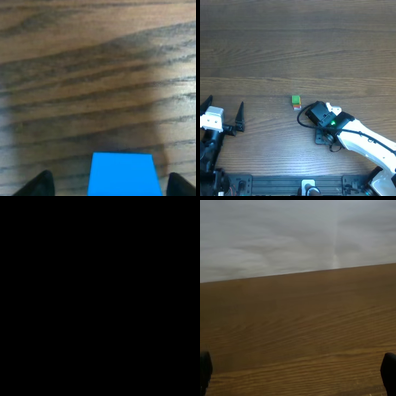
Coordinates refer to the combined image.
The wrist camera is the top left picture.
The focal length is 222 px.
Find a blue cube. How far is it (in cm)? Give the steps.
Location: (124, 190)
Edges: (87, 193), (162, 193)
Size in the image = 162 - 87 = 75 px
Real size ≈ 2.5 cm
Distance = focal length · real size / size in the image = 222 · 2.5 / 75 = 7.4 cm
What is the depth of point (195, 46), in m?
0.079
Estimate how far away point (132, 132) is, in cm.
9.2
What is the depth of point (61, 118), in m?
0.090
